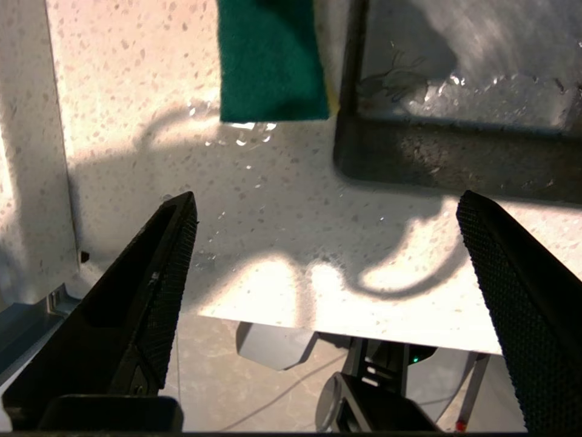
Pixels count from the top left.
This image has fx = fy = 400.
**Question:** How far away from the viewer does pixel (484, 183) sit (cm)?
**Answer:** 20.8

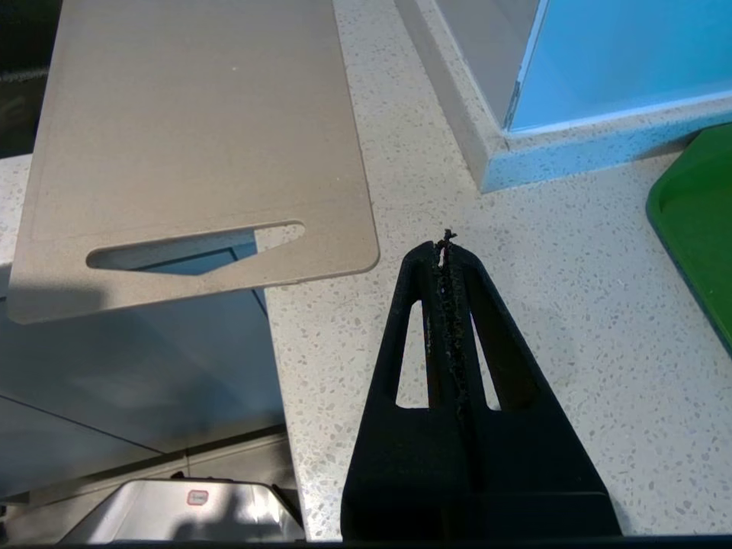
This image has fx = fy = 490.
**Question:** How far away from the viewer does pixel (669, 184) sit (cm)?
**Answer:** 44.8

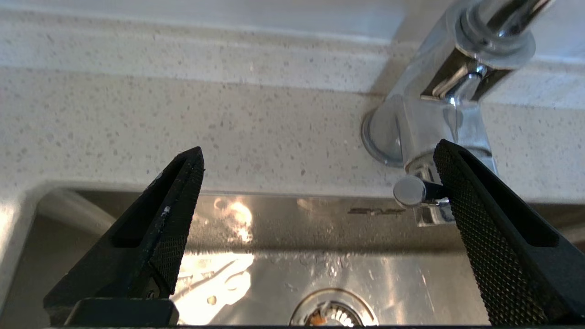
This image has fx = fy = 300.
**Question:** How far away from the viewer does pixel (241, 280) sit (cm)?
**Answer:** 35.9

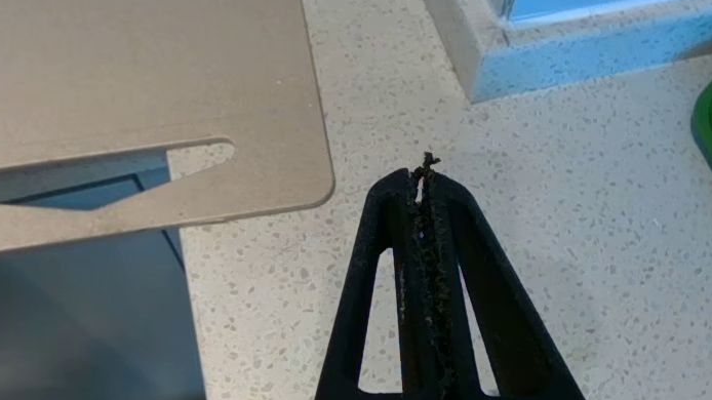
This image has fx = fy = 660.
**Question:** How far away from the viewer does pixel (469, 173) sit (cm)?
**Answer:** 44.3

